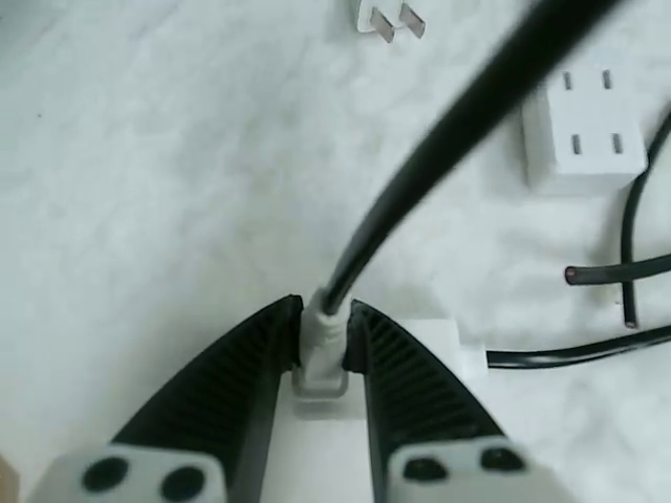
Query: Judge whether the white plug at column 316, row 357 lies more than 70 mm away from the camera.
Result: Yep.
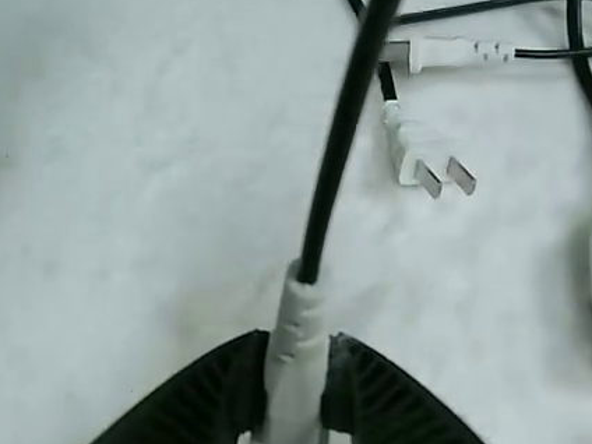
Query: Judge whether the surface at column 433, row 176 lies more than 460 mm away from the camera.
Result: Nope.
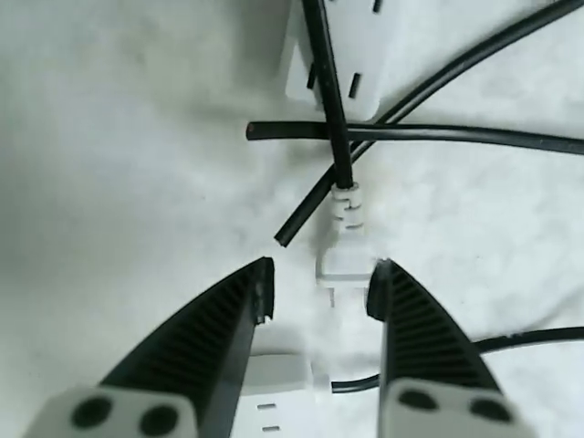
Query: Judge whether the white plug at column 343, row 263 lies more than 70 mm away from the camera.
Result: Yep.
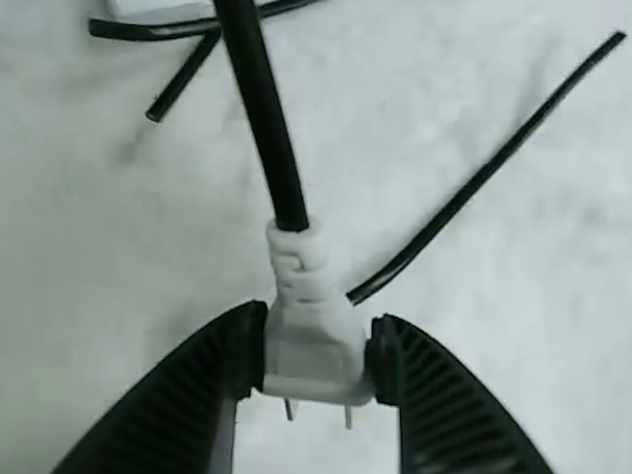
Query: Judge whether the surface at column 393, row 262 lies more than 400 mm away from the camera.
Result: Nope.
